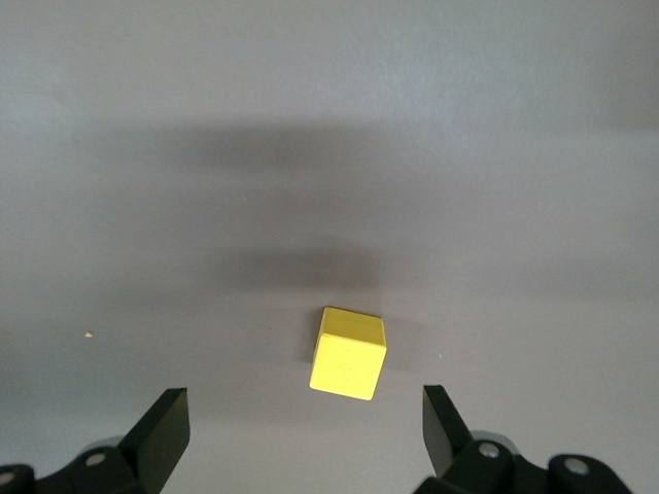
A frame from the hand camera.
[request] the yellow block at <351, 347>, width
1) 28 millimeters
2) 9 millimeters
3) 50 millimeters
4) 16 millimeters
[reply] 3
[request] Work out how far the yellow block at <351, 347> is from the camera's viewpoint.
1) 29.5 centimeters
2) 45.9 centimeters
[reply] 1
